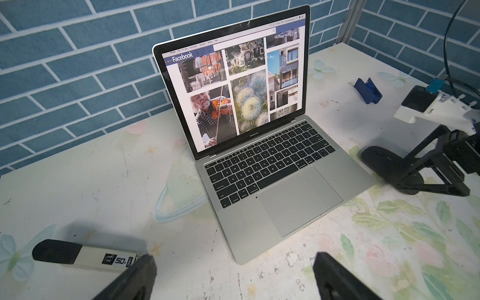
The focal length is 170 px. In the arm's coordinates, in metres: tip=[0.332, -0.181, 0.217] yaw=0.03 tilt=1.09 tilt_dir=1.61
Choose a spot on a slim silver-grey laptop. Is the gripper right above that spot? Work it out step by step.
Slim silver-grey laptop: pixel (279, 174)
Going straight down, the gripper lands at: (238, 277)
Error right in the image: about 0.087 m
Error up in the image: about 0.166 m
Image right, in the arm's axes = (cos(yaw), sin(yaw)) = (cos(0.03), sin(0.03)) = (1.000, 0.030)
Image up, in the arm's axes = (-sin(yaw), cos(yaw)) = (-0.030, 1.000)
Move = error right * image right + error up * image up = 0.087 * (1.000, 0.030) + 0.166 * (-0.030, 1.000) = (0.082, 0.169) m
Target = tip + move = (0.332, -0.181) + (0.082, 0.169) = (0.414, -0.012) m
Distance to move = sqrt(0.082^2 + 0.169^2) = 0.188 m
Lined up (within 0.02 m)? 0.188 >= 0.02, so no
